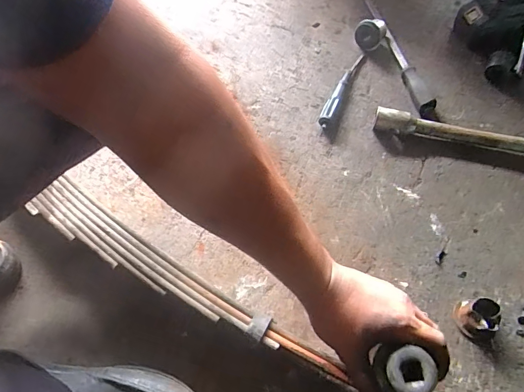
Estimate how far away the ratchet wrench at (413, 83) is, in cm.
73.2
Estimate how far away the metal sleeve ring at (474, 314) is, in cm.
51.4
